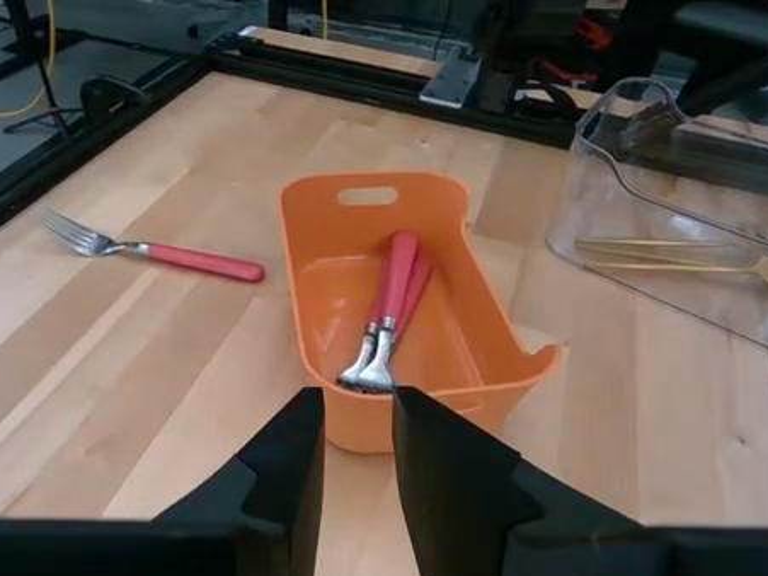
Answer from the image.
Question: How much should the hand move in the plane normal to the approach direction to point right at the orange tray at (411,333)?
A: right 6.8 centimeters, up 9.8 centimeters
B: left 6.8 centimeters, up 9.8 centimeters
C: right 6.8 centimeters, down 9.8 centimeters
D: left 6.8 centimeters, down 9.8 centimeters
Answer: C

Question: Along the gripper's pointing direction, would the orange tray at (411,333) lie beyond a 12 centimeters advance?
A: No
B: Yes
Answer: B

